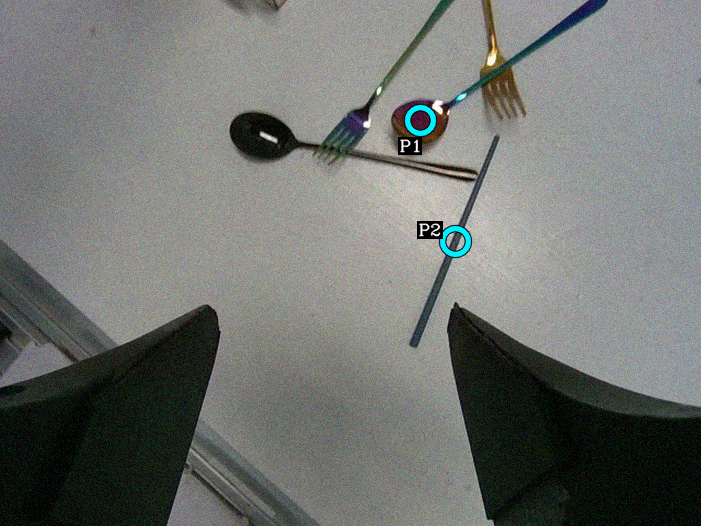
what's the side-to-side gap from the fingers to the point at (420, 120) right 0.060 metres
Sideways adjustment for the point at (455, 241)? right 0.091 metres
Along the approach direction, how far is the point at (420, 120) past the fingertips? approximately 0.228 metres
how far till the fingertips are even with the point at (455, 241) approximately 0.161 metres
